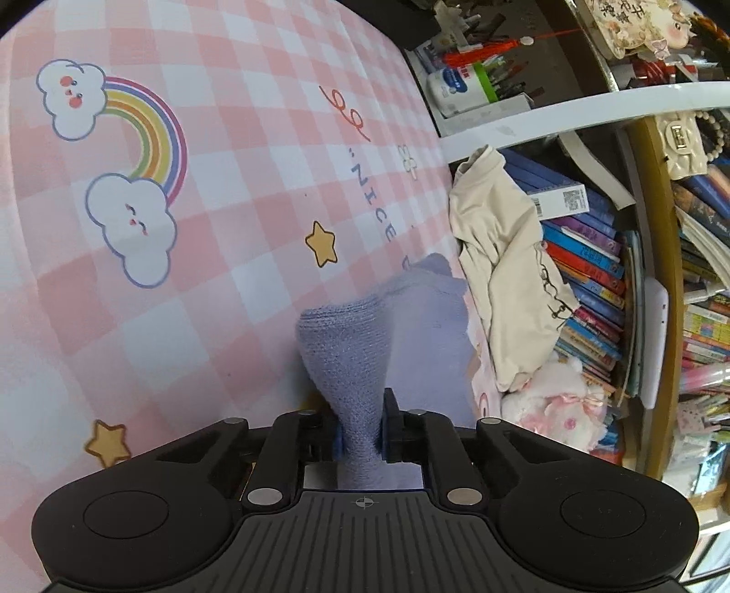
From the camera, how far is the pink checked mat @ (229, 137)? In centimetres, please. 13.3 centimetres from the camera.
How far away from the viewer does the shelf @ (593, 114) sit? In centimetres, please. Approximately 31.5 centimetres.
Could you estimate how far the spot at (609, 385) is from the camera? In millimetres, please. 523 millimetres or so.
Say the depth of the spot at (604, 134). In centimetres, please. Approximately 46.2 centimetres.
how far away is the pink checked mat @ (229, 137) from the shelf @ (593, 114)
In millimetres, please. I get 443 millimetres.
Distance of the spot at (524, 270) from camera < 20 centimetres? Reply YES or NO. NO
